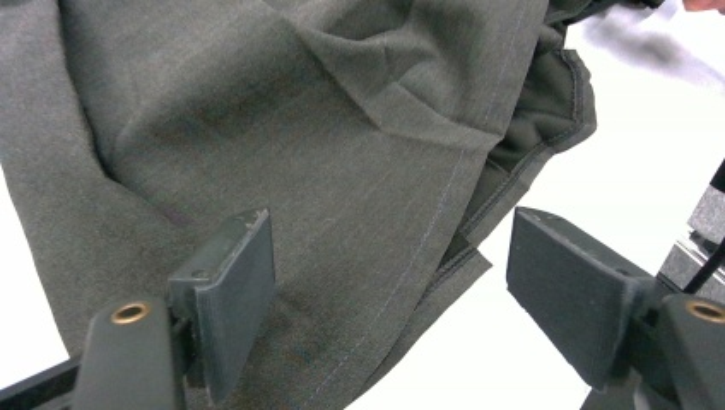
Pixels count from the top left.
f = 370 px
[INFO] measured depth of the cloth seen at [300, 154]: 18.9 cm
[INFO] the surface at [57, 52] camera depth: 18.5 cm
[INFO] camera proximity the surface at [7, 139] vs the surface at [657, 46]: The surface at [7, 139]
